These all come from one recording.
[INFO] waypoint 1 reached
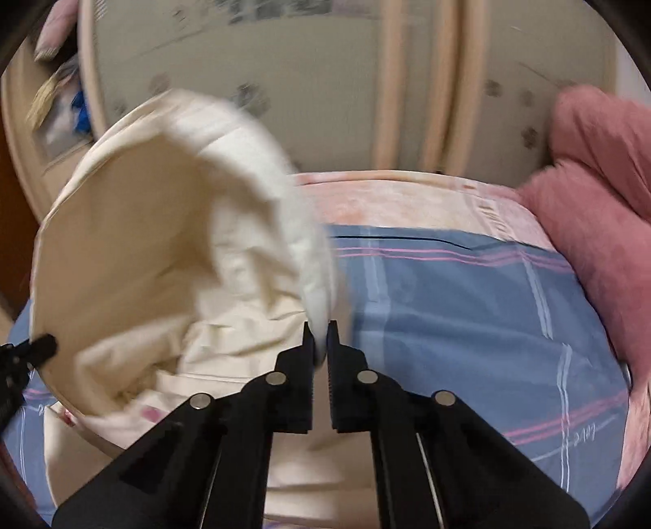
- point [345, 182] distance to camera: 519 millimetres
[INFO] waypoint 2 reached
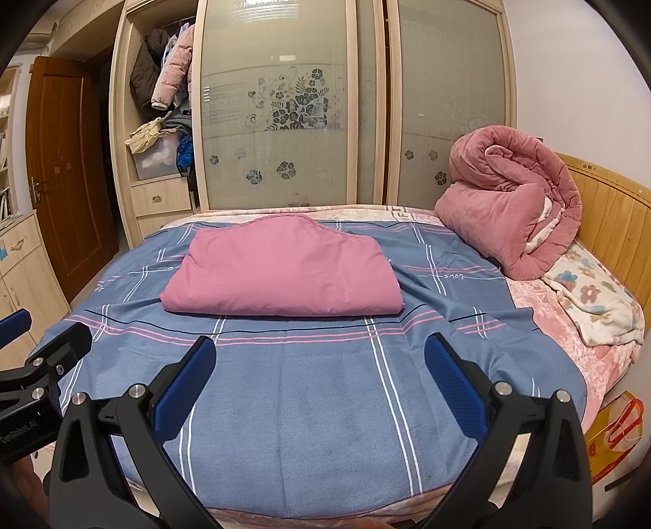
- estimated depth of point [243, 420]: 300 millimetres
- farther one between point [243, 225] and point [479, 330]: Point [243, 225]
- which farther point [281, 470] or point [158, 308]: Point [158, 308]
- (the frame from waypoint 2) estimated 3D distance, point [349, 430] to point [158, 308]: 478 millimetres
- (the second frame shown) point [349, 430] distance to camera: 294 millimetres
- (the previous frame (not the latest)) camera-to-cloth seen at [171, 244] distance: 185 millimetres
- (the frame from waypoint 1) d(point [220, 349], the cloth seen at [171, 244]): 108 millimetres
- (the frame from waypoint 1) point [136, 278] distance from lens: 177 millimetres
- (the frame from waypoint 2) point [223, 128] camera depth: 1036 millimetres
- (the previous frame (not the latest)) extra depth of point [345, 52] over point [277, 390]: 338 millimetres
